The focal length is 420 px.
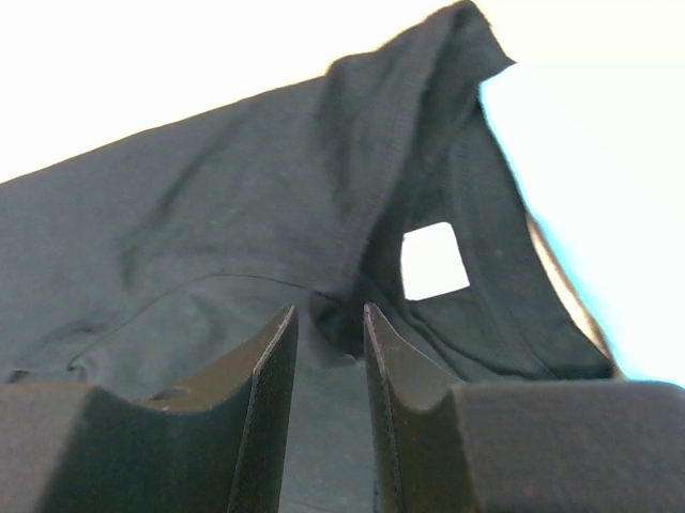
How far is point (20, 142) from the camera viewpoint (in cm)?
23.7

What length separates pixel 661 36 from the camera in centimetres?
15.6

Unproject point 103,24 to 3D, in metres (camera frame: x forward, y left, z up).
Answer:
(0.211, 0.123, 0.120)

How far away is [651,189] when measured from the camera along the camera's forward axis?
0.151 metres

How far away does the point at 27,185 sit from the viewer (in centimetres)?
23.4

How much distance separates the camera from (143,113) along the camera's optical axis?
0.707 feet

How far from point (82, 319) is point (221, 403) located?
0.191m

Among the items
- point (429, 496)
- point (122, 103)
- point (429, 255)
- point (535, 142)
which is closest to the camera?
point (429, 496)

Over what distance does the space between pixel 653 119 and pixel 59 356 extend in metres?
0.293

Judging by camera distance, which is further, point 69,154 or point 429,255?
point 69,154

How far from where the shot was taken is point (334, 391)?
0.686 feet

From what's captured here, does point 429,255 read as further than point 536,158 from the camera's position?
Yes

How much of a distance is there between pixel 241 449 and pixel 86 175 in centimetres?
20.9

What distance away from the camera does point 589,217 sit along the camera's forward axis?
156 mm

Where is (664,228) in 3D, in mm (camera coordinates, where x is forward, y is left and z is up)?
(151, -116, 11)

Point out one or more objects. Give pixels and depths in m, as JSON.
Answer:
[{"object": "small square white label", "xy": [434, 260], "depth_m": 0.192}]

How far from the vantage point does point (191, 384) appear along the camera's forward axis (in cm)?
8.2

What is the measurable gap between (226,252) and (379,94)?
10.1 cm
